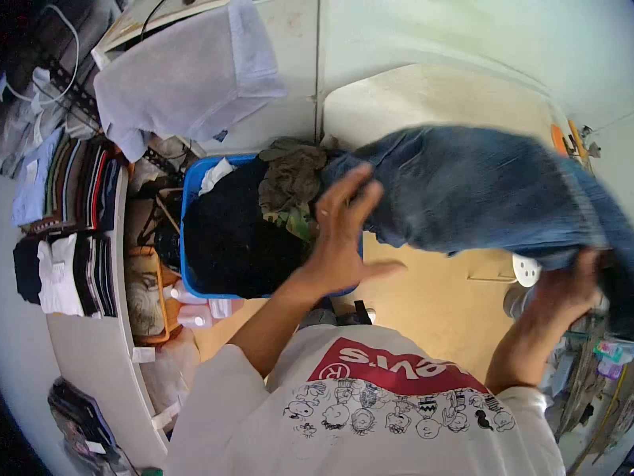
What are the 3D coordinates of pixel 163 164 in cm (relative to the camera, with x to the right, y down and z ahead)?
(-56.9, -26.2, 73.0)

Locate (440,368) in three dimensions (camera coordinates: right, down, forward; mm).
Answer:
(141, 155, 228)

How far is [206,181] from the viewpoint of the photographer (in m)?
0.716

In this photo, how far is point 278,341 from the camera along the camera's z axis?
325 millimetres

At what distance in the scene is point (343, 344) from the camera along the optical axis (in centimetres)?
27.5

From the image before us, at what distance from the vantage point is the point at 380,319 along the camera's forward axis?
1.312 m

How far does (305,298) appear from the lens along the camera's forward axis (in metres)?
0.320

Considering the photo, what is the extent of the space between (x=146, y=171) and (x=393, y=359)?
994 mm

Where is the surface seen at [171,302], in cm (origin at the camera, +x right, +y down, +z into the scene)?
(-64.8, 28.0, 91.3)

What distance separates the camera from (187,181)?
658mm

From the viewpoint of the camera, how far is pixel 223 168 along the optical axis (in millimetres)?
681

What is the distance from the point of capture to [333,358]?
241mm

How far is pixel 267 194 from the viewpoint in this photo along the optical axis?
60.4cm
